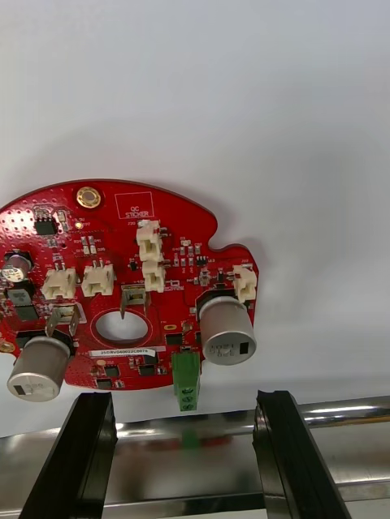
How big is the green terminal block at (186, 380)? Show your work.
True size: about 2.0 cm
Edge pixels: (186, 353), (186, 410)
Apparent size = 410 - 353 = 57 px
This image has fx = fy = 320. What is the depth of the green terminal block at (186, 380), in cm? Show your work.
Depth = focal length * true size / apparent size = 320 * 2.0 / 57 = 11.2 cm
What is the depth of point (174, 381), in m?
0.11
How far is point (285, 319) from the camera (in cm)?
12.0
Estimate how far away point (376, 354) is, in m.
0.13
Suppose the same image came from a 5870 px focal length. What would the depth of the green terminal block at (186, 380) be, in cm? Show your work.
Depth = focal length * true size / apparent size = 5870 * 2.0 / 57 = 206.0 cm
